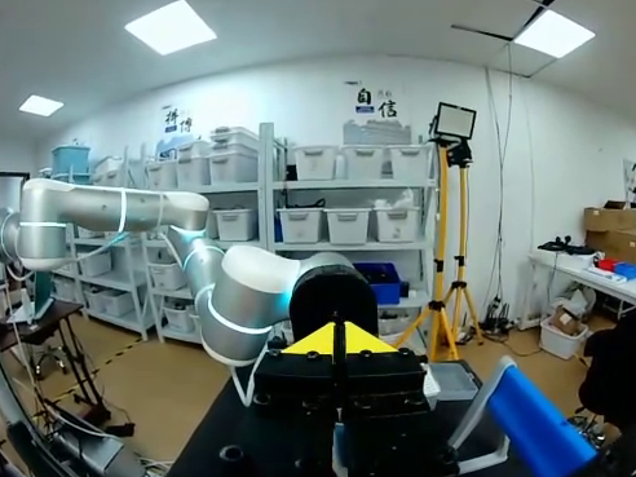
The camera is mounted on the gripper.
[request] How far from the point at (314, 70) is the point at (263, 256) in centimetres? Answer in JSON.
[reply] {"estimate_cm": 242}
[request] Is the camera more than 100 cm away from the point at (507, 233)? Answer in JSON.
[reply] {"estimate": true}
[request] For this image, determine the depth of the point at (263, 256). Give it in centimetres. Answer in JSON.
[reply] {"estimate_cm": 36}
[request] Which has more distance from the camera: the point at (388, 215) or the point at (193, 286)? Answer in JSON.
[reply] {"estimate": "point at (388, 215)"}
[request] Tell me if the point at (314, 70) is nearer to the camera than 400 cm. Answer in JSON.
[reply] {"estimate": true}
